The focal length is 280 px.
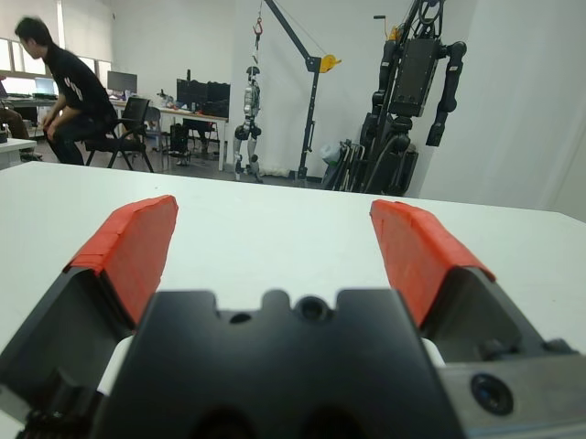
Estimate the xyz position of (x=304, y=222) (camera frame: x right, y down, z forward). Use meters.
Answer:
(0.048, -0.012, 0.456)

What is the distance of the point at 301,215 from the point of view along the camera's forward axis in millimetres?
484

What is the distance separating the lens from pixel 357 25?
2.730 metres

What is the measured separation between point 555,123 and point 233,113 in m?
2.863

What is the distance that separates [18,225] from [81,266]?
373 millimetres

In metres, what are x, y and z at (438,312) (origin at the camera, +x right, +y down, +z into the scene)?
(0.051, 0.026, 0.087)

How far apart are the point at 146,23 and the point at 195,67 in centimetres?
91.3

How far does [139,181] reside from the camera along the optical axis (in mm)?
555

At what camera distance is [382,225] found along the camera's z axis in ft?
0.413

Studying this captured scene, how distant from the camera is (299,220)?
459 mm

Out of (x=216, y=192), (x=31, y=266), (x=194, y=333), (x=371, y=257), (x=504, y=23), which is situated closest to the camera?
(x=194, y=333)

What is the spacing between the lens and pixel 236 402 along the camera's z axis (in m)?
0.045

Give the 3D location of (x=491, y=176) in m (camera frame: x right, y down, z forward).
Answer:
(1.650, -0.412, 2.094)

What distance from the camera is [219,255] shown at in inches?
12.96

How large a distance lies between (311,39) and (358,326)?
3408 mm

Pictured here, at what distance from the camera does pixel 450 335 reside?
0.273 feet

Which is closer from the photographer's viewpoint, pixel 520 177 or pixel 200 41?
pixel 520 177

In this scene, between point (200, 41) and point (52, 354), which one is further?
point (200, 41)

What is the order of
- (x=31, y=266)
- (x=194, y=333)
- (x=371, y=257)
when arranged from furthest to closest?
(x=371, y=257)
(x=31, y=266)
(x=194, y=333)

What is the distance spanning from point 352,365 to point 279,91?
3290 mm

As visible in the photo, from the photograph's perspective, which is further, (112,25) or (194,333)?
(112,25)

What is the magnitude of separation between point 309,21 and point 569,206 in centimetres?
278.9

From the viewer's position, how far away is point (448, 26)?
201.3 cm
